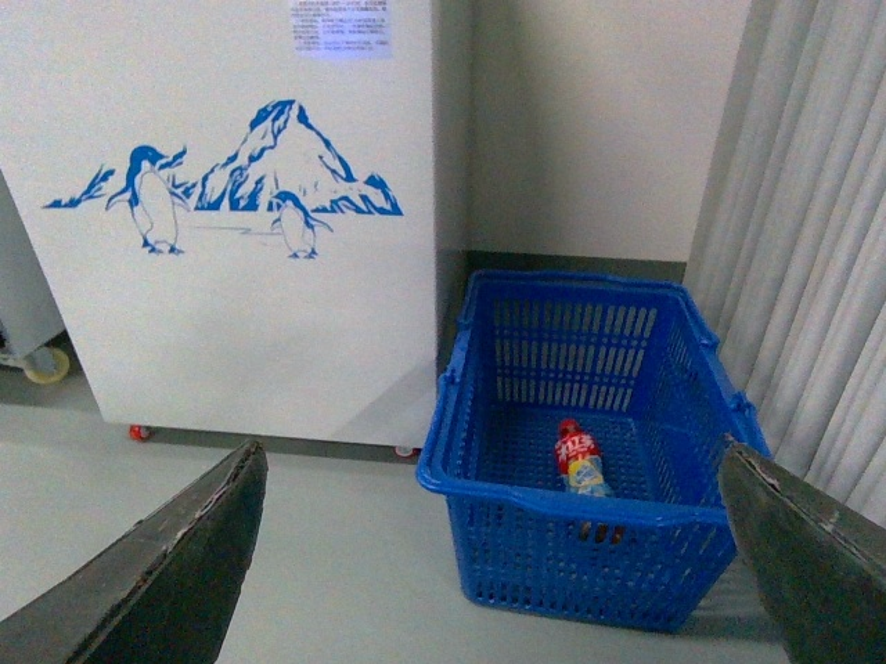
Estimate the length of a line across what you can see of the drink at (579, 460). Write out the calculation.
Actual size ≈ 6.0 cm
Edge pixels: (559, 466), (600, 454)
Size in the image = √((600 − 559)² + (466 − 454)²) = 43 px
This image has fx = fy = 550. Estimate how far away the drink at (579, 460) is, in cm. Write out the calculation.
Depth = focal length × actual size ÷ size in the image = 550 × 6.0 ÷ 43 = 76.7 cm
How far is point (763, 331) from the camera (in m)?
0.82
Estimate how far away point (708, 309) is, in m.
0.99
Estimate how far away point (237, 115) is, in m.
0.56
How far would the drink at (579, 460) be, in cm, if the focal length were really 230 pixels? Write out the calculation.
Depth = focal length × actual size ÷ size in the image = 230 × 6.0 ÷ 43 = 32.1 cm
